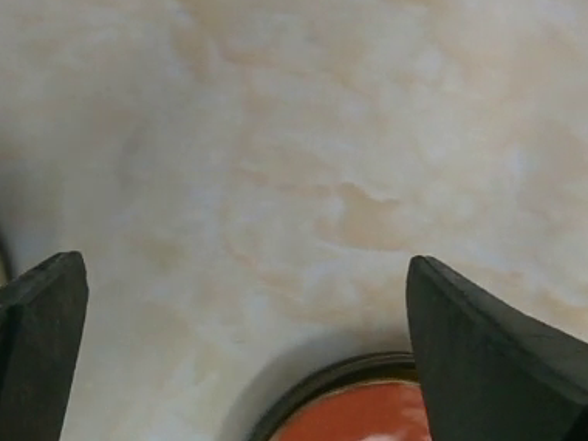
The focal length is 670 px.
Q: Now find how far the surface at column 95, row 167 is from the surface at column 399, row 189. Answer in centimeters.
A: It's about 14.2 cm.
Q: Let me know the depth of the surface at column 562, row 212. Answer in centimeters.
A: Around 33.8 cm.
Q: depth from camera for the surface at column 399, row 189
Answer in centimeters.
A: Somewhere near 32.1 cm.
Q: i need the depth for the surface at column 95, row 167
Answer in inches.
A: I'd say 11.5 in.
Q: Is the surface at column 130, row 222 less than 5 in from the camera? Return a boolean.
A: False
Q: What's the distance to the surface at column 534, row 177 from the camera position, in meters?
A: It's roughly 0.334 m from the lens.
